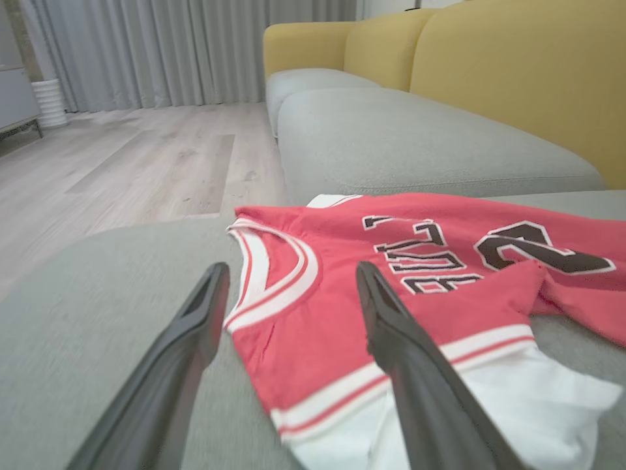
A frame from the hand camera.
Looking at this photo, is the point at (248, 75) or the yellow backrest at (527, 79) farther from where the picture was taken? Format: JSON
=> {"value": "point at (248, 75)"}
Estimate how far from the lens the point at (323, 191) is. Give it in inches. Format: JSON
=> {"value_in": 23.4}
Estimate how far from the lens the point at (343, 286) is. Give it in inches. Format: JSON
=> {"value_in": 9.2}
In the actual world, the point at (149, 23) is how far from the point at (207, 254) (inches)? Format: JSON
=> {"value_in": 136.7}
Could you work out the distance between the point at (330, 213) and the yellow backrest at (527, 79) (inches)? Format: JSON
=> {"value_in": 33.1}
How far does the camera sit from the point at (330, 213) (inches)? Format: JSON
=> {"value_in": 12.2}
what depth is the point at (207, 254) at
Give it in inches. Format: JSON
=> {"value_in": 11.6}
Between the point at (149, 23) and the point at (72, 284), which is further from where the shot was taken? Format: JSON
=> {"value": "point at (149, 23)"}
